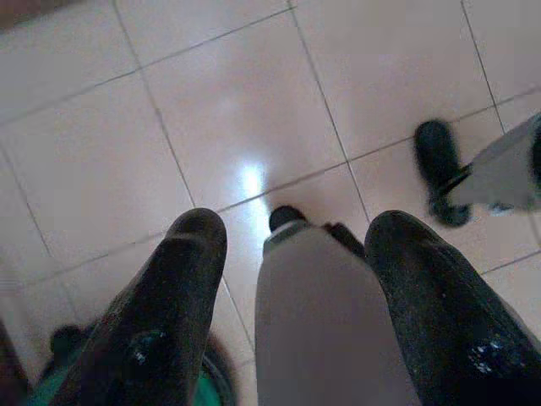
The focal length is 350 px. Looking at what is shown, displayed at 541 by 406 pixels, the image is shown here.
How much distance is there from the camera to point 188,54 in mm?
602

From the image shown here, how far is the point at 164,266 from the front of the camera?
0.071 meters

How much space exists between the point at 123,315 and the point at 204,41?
2.048ft

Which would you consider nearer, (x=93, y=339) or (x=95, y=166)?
(x=93, y=339)

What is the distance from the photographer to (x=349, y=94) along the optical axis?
610mm

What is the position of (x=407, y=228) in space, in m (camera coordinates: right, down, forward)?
(0.035, 0.007, 0.088)

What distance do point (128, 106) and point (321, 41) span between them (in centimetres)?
36.2

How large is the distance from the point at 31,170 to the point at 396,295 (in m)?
0.713

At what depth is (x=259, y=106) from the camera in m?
0.611

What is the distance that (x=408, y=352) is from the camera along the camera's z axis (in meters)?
0.079

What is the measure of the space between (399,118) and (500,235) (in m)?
0.288

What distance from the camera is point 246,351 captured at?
63.4cm

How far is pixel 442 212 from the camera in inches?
23.33

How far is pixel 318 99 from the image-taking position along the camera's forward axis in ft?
2.002

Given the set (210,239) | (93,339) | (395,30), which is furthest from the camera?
(395,30)

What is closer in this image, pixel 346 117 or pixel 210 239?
pixel 210 239

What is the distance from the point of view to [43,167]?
618mm

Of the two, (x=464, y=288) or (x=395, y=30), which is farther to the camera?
(x=395, y=30)

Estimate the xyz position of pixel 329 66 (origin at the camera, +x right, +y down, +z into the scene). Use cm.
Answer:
(10.3, -23.8, 60.5)

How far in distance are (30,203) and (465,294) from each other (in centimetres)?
73.6

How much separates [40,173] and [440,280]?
71.7cm

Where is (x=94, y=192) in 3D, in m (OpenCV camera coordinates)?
(-0.323, -0.014, 0.623)

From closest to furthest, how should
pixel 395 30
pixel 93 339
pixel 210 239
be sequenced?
pixel 93 339 < pixel 210 239 < pixel 395 30
